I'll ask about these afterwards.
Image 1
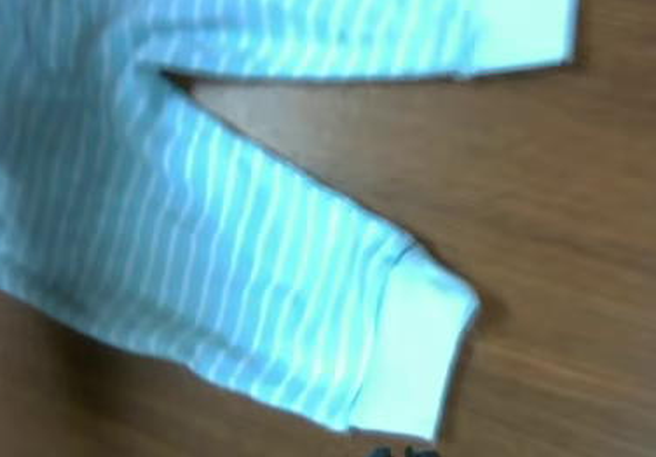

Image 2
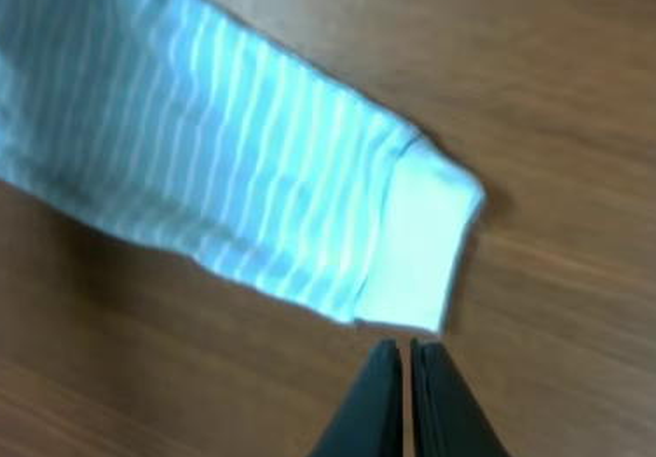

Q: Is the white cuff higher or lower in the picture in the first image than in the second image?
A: lower
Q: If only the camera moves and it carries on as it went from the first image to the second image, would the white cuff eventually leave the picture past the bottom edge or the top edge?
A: the top edge
